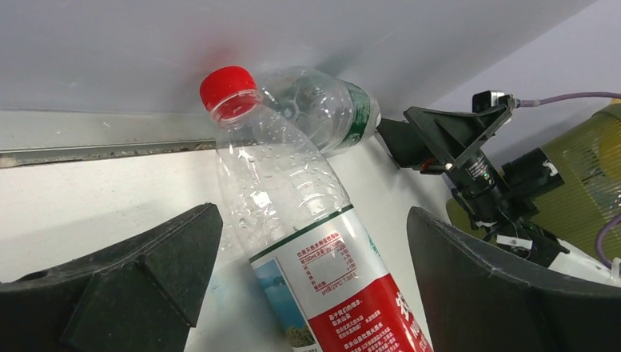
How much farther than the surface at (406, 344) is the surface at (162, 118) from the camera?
58 mm.
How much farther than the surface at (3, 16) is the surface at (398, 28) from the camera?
181 mm.
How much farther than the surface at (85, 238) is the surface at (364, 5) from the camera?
98 mm.
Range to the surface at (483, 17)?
396 mm.
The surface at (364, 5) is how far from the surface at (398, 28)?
77 mm.
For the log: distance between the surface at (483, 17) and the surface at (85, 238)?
443 mm.
